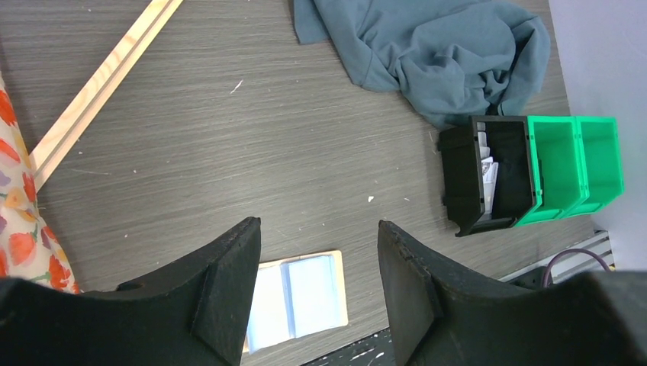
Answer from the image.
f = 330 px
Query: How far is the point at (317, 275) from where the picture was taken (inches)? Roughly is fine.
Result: The camera is 17 in from the point at (317, 275).
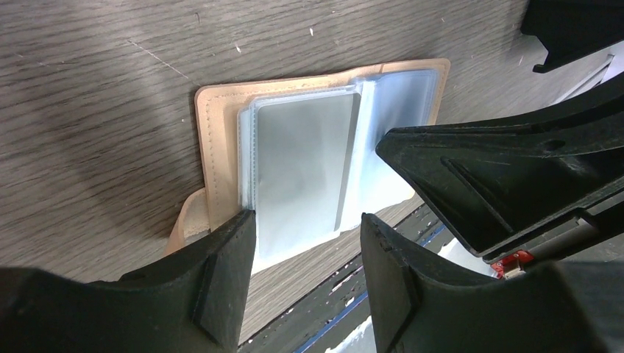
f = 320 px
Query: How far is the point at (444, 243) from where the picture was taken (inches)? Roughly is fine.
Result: The camera is 15 in from the point at (444, 243).
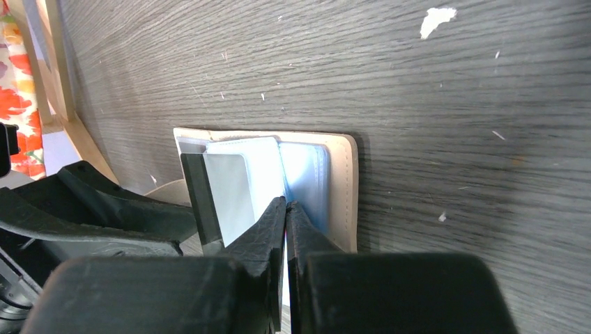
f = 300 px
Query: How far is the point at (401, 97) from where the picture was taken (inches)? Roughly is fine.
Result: The camera is 4 in from the point at (401, 97).
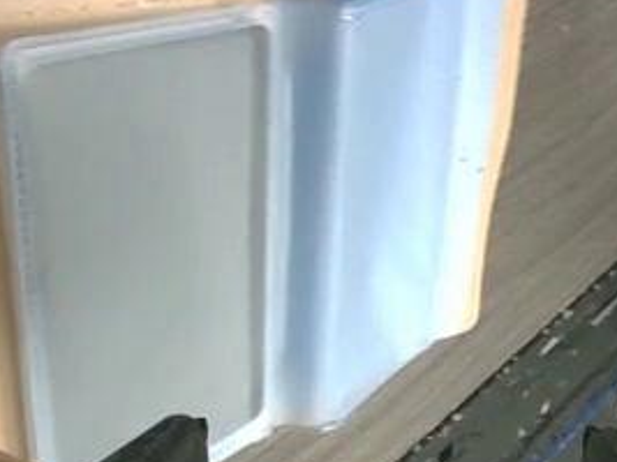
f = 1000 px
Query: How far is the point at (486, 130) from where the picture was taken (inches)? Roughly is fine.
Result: The camera is 10 in from the point at (486, 130).
